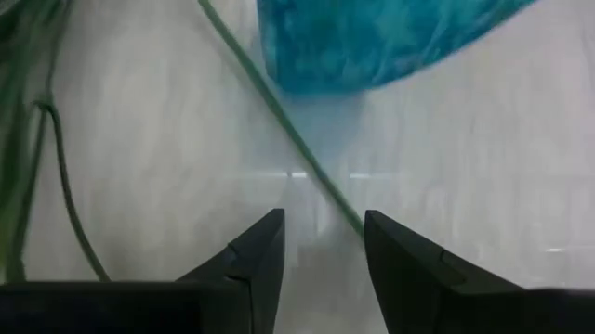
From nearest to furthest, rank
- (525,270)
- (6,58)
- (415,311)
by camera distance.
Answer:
(415,311), (6,58), (525,270)

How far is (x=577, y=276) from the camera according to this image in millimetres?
137

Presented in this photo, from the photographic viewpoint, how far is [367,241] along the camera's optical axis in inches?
3.92

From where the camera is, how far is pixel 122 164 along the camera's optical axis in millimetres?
110

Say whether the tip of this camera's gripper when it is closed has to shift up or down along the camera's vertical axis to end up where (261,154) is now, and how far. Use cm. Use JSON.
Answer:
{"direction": "up", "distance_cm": 2.4}

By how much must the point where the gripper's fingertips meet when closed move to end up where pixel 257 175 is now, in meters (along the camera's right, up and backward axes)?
(-0.027, 0.016, -0.008)

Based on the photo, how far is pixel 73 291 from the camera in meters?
0.03

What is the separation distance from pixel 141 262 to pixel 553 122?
0.20 metres

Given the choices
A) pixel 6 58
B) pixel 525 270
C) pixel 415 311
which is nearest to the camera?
pixel 415 311

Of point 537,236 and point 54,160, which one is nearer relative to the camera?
point 54,160

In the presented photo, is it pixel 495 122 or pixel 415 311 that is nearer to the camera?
pixel 415 311

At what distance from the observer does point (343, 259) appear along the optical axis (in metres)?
0.12

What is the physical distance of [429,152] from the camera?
0.445 feet

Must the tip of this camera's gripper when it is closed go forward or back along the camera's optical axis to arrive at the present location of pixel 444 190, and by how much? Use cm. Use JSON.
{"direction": "forward", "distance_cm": 2.4}

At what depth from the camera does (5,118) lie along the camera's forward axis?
0.337 ft

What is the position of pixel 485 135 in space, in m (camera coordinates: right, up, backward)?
(0.090, 0.016, -0.144)

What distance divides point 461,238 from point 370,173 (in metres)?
0.05

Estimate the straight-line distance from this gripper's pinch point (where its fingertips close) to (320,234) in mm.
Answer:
10

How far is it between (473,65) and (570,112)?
59 millimetres

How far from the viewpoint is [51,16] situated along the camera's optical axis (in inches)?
4.62

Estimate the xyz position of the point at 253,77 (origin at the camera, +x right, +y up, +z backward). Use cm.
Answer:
(-1.9, 3.8, -12.4)

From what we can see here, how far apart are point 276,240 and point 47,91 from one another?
0.11 metres

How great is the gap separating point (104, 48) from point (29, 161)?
0.166 ft

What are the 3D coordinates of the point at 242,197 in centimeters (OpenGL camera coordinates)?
(-2.2, -1.1, -11.4)

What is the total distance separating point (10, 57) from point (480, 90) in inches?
7.76

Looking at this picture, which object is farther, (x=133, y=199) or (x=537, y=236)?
(x=537, y=236)

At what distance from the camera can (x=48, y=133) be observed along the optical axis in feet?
0.35
